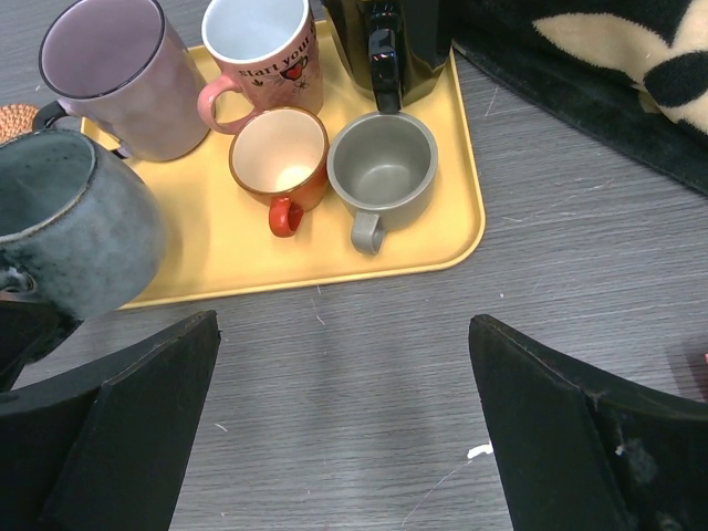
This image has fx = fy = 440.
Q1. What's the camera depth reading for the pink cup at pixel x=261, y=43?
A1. 29.7 cm

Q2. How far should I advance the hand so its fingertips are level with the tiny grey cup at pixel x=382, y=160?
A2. 16.9 cm

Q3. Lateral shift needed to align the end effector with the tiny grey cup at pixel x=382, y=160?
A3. 2.6 cm to the right

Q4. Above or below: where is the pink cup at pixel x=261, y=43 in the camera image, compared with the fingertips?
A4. above

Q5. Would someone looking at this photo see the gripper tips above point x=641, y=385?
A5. yes

